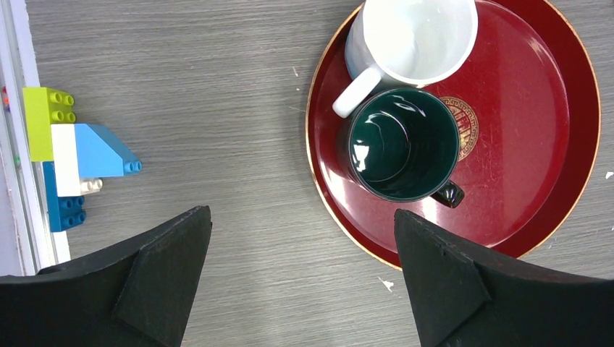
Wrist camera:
Input: Test item: indicate whether the gold emblem seen at <465, 117> is located left or right of the gripper. Tell me briefly.
Output: I'm going with right.
Input: Would the gripper still be short of the gold emblem seen at <465, 117> after advancing 40 centimeters in the direction it points? (Y/N)
Output: N
Input: Does the end effector have to travel left to line up with the red tray seen at <529, 123>? (Y/N)
Output: N
Input: Does the white mug seen at <410, 43> lie left or right of the jaws? Tell me briefly.
Output: Right, judging by the image.
Input: distance gripper fingertips→the dark teal mug seen at <400, 147> in centimeters? Tell me briefly.
Output: 19.8 centimeters.
